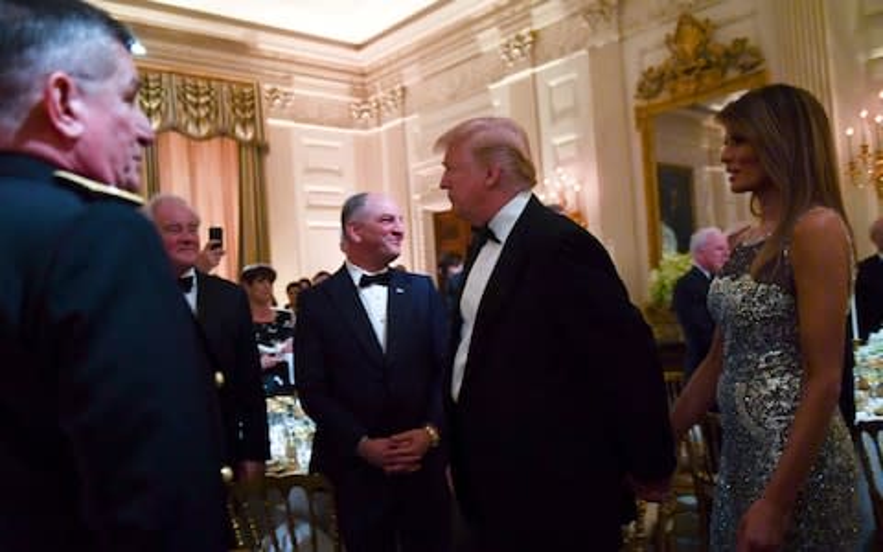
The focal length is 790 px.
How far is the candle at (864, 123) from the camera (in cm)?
582.8
